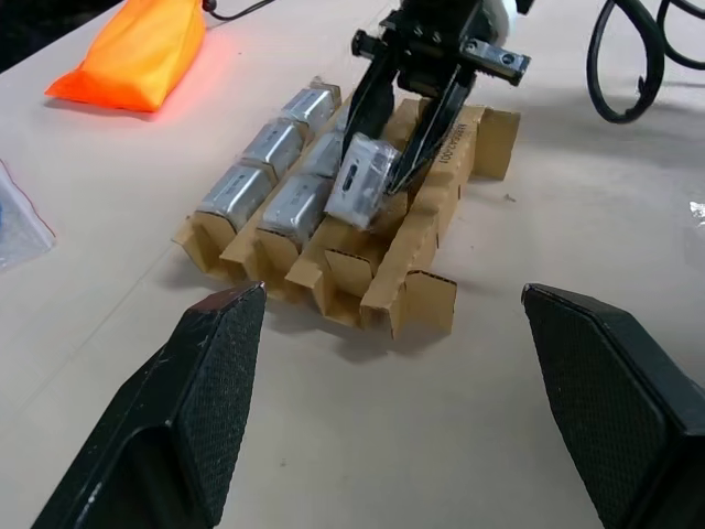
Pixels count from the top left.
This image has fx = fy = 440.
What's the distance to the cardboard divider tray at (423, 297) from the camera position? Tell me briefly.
Somewhere near 8.6 inches.

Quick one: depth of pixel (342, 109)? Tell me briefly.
Estimated at 12.4 inches.

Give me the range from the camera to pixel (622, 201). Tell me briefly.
Estimated at 11.3 inches.

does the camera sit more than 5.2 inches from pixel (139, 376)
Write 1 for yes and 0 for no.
0

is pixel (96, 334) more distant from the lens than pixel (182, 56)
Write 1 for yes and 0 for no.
0

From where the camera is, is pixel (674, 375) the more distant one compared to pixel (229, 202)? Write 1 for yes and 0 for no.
0

